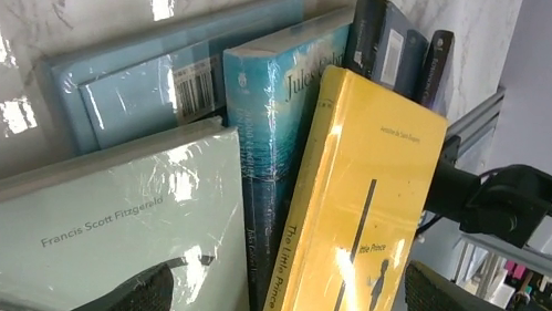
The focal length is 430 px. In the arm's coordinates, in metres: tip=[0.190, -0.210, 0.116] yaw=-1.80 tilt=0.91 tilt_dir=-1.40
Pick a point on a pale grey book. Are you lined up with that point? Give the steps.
Pale grey book: at (39, 241)
Going straight down, the gripper lands at: (155, 194)
Error right in the image ≈ -0.049 m
Error up in the image ≈ -0.002 m
Image right, in the arm's axes = (cos(yaw), sin(yaw)) = (cos(-1.80), sin(-1.80)) = (-0.227, -0.974)
Image up, in the arm's axes = (-sin(yaw), cos(yaw)) = (0.974, -0.227)
Move = error right × image right + error up × image up = -0.049 × (-0.227, -0.974) + (-0.002) × (0.974, -0.227) = (0.009, 0.048) m
New position = tip + move = (0.190, -0.210) + (0.009, 0.048) = (0.199, -0.162) m
Distance to move = √(0.009² + 0.048²) = 0.049 m
Lined up (within 0.02 m)? 0.049 ≥ 0.02, so no
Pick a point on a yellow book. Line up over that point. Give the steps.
Yellow book: at (374, 144)
Going straight down, the gripper lands at: (155, 194)
Error right in the image ≈ 0.124 m
Error up in the image ≈ -0.009 m, ignoring height (the point only appears above the landing spot because of the viewpoint)
Image right, in the arm's axes = (cos(yaw), sin(yaw)) = (cos(-1.80), sin(-1.80)) = (-0.227, -0.974)
Image up, in the arm's axes = (-sin(yaw), cos(yaw)) = (0.974, -0.227)
Move = error right × image right + error up × image up = 0.124 × (-0.227, -0.974) + (-0.009) × (0.974, -0.227) = (-0.037, -0.119) m
New position = tip + move = (0.190, -0.210) + (-0.037, -0.119) = (0.153, -0.329) m
Distance to move = √((-0.037)² + (-0.119)²) = 0.125 m
Already lined up (within 0.02 m)? 0.125 ≥ 0.02, so no
